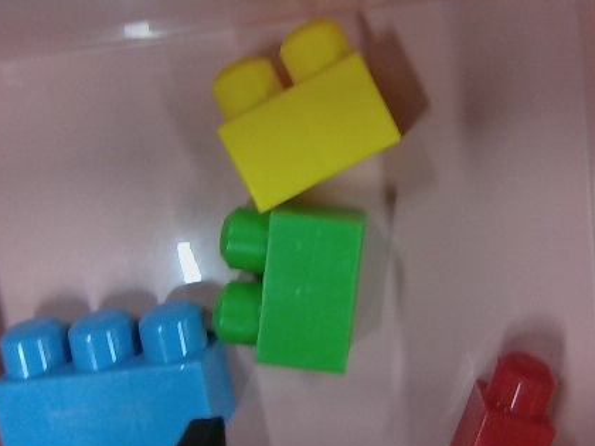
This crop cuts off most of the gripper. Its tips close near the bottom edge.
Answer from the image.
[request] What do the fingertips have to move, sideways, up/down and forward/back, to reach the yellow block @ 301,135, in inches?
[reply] In gripper coordinates, the offset from the fingertips to the yellow block @ 301,135 is 1.6 inches to the left, 2.8 inches up and 3.9 inches forward.
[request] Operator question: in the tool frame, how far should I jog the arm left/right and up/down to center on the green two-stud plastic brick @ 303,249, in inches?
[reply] The in-plane displacement from the gripper axis to the green two-stud plastic brick @ 303,249 amounts to 1.6 inches to the left and 1.0 inches up.
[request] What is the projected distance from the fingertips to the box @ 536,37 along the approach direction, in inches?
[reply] Counting only the direction the gripper points, the box @ 536,37 is ahead of the jaw tips by 4.9 inches.
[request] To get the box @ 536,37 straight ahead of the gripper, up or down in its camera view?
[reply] In this camera frame, the fingers aim at the box @ 536,37 once they move up.
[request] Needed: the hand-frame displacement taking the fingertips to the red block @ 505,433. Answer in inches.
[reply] In the tool frame, the red block @ 505,433 is offset from the fingertips by 1.6 inches to the right, 2.1 inches down and 4.2 inches forward.
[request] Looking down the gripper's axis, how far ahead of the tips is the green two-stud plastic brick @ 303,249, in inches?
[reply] Counting only the direction the gripper points, the green two-stud plastic brick @ 303,249 is ahead of the jaw tips by 3.9 inches.
